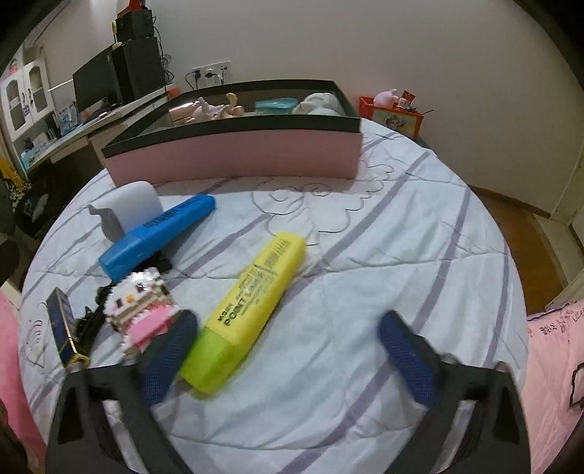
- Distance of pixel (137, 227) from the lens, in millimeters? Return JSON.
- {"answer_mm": 125}
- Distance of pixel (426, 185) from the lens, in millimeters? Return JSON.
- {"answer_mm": 181}
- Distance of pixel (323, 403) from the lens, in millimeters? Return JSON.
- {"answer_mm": 83}
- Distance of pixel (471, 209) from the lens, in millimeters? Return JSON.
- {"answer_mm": 159}
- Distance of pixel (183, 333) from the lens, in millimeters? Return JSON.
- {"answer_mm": 85}
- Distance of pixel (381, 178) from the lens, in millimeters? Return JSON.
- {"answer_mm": 187}
